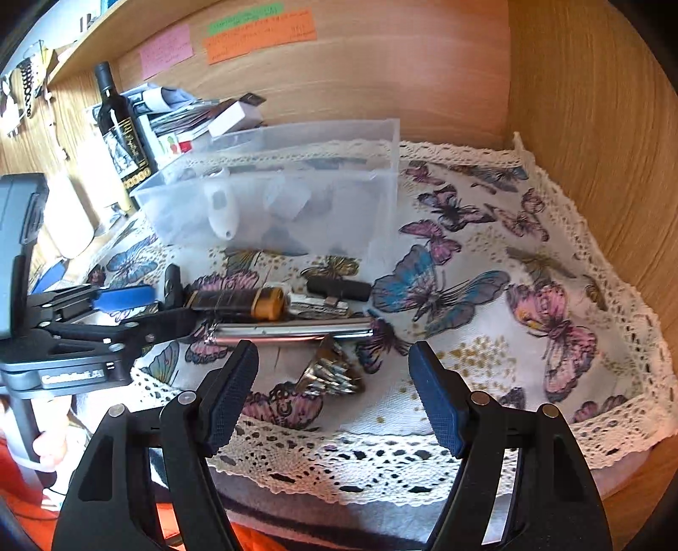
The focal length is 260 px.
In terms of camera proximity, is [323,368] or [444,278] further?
[444,278]

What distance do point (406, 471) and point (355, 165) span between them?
33.3 cm

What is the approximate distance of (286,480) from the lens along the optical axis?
9.0 centimetres

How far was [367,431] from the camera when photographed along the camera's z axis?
0.102m

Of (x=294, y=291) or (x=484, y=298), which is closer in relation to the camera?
(x=484, y=298)

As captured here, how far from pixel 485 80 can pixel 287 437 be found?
0.499 m

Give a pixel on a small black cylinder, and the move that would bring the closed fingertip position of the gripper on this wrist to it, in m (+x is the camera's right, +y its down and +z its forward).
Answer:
(339, 288), offset (0.003, -0.031, 0.048)

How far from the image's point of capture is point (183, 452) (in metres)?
0.045

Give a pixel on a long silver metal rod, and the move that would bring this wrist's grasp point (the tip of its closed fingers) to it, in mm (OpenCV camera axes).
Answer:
[292, 331], offset (-24, -7, 18)

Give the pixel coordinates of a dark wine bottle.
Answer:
[120,126]

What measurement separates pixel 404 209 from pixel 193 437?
0.792 feet

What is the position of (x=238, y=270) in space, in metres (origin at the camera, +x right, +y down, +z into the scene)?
(-0.077, -0.008, 0.206)

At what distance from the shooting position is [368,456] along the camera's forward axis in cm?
9.5

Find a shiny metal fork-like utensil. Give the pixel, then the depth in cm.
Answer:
(330,372), 12.5 cm

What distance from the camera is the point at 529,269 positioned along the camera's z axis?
0.481 ft

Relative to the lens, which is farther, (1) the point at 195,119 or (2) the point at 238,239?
(1) the point at 195,119

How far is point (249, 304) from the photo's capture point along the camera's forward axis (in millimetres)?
157

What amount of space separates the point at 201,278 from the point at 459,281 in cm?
20.5

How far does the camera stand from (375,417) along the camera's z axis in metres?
0.108

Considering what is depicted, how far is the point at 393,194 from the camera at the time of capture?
0.148 m

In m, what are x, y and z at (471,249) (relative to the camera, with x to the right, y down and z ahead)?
(0.116, -0.026, 0.195)
